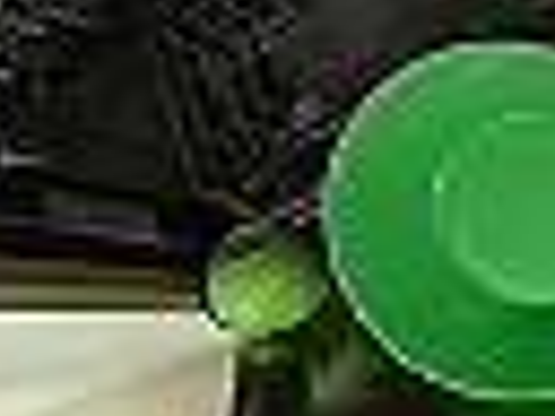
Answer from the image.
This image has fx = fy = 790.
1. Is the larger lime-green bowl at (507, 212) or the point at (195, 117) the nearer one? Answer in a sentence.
Checking the larger lime-green bowl at (507, 212) against the point at (195, 117), the one with less depth is the larger lime-green bowl at (507, 212).
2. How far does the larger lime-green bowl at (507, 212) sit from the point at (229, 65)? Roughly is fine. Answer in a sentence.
The direct distance between the point at (229, 65) and the larger lime-green bowl at (507, 212) works out to 31 cm.
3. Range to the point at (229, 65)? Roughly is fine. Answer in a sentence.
The point at (229, 65) has a depth from the camera of 74 cm.
